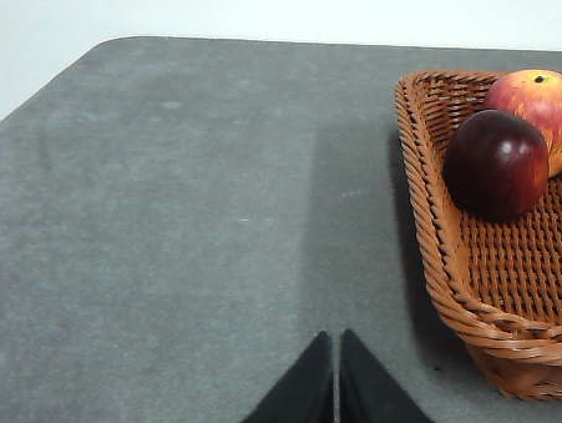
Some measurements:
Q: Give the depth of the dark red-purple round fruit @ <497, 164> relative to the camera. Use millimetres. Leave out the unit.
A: 319
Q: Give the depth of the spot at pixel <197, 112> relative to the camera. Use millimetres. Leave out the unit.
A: 518
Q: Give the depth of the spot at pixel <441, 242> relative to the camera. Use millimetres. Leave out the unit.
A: 247
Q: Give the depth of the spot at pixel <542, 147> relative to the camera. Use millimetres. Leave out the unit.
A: 324
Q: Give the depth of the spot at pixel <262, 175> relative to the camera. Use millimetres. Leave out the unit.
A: 421
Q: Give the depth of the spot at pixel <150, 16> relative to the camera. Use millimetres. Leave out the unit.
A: 696
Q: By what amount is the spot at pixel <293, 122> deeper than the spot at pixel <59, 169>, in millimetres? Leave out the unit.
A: 68
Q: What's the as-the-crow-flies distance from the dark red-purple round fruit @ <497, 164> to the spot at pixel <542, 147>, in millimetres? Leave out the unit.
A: 32
